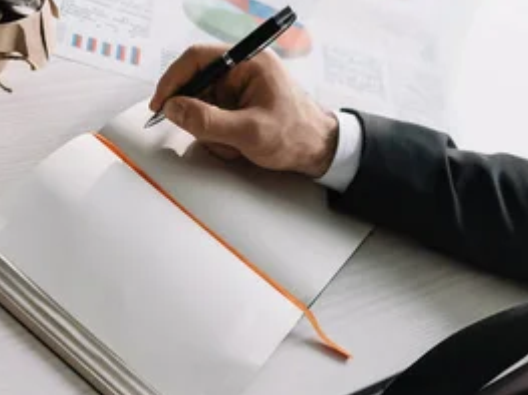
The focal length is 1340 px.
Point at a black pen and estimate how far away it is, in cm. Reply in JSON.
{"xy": [231, 59], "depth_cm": 87.1}
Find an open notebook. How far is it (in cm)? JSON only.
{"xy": [157, 269], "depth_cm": 79.4}
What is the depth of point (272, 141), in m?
0.868
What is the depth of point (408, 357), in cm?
84.5
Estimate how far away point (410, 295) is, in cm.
88.3
